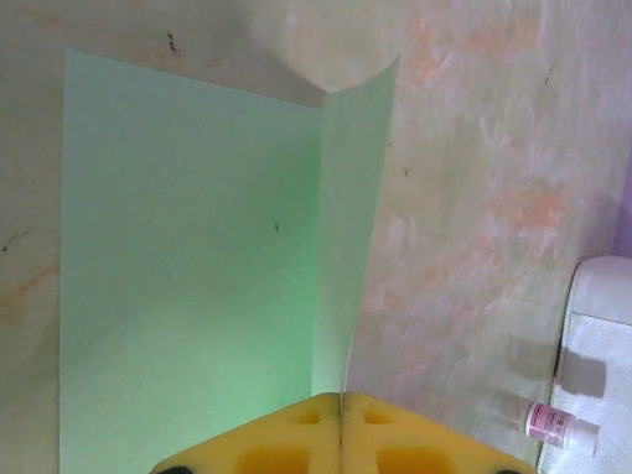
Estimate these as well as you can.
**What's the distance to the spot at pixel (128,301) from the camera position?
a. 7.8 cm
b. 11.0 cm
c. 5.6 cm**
b.

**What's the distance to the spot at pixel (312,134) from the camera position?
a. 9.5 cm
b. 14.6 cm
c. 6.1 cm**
b.

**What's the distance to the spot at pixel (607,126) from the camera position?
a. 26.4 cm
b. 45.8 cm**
b.

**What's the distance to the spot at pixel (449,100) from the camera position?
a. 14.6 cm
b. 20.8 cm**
b.

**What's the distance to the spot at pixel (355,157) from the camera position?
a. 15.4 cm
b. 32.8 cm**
a.

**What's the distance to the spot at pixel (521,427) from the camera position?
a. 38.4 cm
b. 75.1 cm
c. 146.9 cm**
a.

